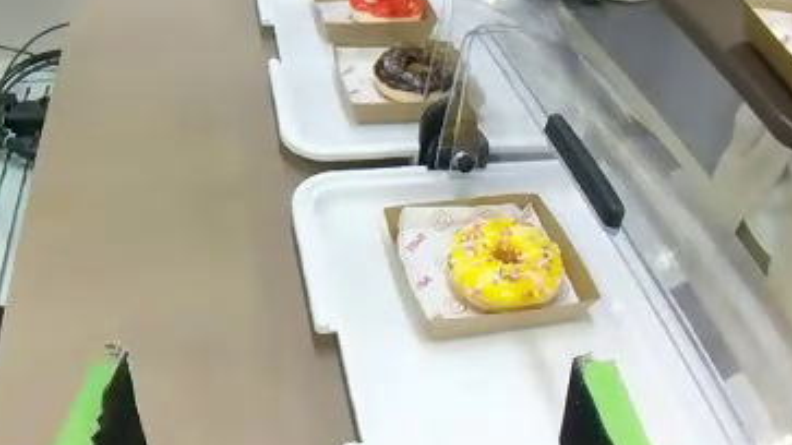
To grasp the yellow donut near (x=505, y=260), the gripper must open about 8.8 cm.
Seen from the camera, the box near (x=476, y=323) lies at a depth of 57.5 cm.
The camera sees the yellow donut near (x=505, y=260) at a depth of 62.1 cm.
